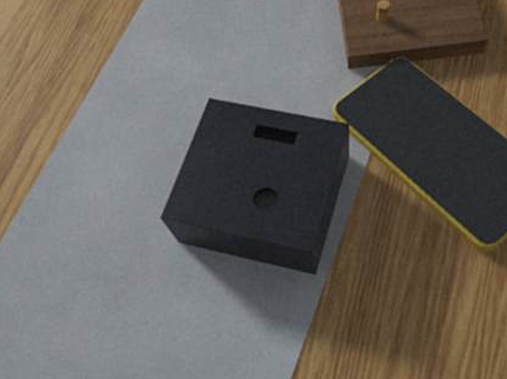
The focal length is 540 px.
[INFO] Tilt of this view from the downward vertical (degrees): 30°
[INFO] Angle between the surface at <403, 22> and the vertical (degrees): 90°
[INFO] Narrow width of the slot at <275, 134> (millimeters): 10 millimetres
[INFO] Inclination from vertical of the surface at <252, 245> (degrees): 1°
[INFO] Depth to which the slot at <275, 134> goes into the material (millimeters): 8 millimetres
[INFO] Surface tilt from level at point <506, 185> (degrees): 0°
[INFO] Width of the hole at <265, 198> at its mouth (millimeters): 15 millimetres
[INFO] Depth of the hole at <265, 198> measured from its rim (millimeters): 5 millimetres
